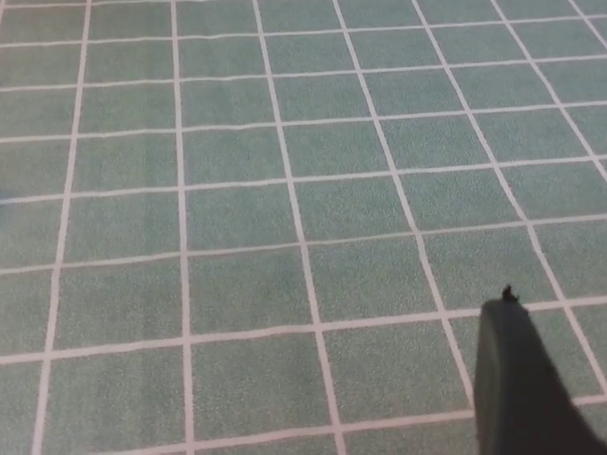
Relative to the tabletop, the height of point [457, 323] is 0 mm.
